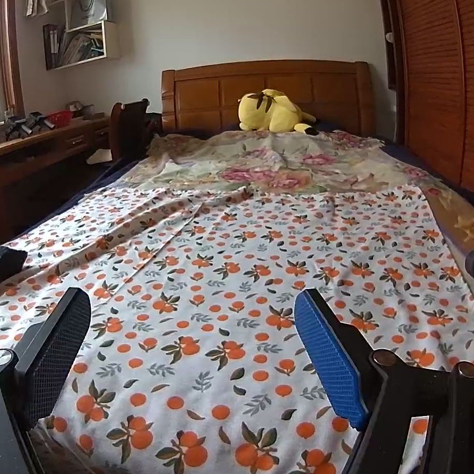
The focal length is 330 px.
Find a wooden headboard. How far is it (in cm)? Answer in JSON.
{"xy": [201, 97], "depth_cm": 191.7}
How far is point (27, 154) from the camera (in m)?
1.51
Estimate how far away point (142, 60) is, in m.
2.04
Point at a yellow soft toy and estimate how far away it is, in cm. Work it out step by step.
Location: (268, 109)
Edges: (238, 108), (306, 113)
Apparent size = sqrt((306 - 238)^2 + (113 - 108)^2) = 68 px
Physical size ≈ 36.0 cm
Distance = focal length * physical size / apparent size = 330 * 36.0 / 68 = 174.7 cm
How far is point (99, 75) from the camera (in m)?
2.14
